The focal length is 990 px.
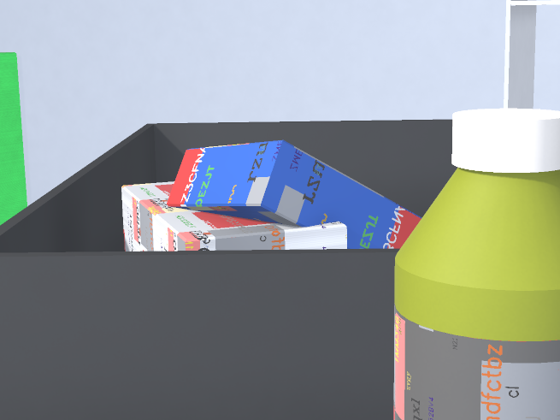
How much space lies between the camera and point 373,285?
1.095ft

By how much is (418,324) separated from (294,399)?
0.10 metres

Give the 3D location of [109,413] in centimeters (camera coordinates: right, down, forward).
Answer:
(-5.9, 7.1, 34.6)

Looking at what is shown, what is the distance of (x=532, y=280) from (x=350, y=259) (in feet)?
0.34

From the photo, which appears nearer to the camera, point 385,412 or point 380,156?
point 385,412

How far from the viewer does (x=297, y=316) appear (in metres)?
0.34

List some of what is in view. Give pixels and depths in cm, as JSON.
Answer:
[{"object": "bottle", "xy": [508, 287], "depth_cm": 23.6}]

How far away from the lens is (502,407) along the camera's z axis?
24.2 centimetres

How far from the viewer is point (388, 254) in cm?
33.1

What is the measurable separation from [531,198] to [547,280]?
2.1cm

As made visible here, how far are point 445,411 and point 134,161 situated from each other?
42.6cm

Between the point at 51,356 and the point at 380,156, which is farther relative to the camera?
the point at 380,156

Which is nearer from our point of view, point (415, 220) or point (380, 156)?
point (415, 220)

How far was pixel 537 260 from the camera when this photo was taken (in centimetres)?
23.8

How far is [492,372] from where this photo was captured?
0.789 feet

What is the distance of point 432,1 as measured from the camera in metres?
2.79

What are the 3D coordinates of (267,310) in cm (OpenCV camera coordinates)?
(-0.4, 3.4, 33.7)

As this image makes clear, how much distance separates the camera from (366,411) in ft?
1.12
